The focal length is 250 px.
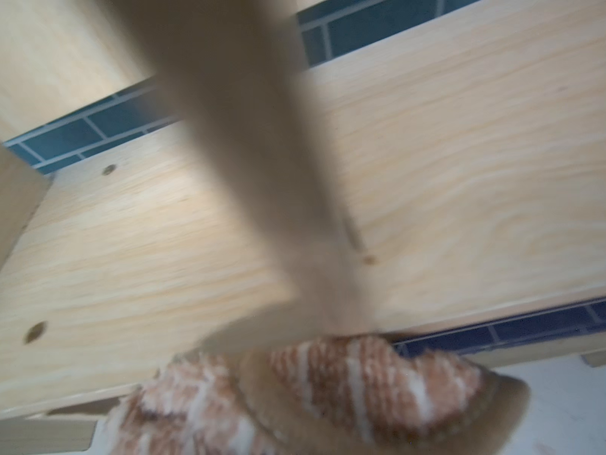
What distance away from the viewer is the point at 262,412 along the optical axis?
0.064m

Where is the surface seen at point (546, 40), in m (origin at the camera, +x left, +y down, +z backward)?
(-0.107, -0.077, -0.119)

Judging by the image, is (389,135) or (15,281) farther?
(15,281)

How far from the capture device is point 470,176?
0.094m

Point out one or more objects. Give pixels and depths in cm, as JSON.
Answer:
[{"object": "bunched tan-pink striped cloth", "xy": [319, 394], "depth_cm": 7.9}]

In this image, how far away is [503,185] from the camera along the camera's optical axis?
0.090 m

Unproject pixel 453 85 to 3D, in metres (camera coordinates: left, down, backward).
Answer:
(-0.068, -0.060, -0.121)

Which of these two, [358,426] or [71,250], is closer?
[358,426]

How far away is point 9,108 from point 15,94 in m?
0.016

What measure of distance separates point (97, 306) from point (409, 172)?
14.8 cm

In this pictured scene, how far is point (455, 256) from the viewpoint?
8.0cm

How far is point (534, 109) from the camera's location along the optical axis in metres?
0.102

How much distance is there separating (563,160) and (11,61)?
26.8 centimetres

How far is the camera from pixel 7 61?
0.139 metres

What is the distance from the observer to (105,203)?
15.3 cm

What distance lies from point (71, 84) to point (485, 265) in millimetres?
231

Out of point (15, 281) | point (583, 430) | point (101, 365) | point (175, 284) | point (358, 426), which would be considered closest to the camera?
point (358, 426)

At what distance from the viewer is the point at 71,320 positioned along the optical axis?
113 millimetres
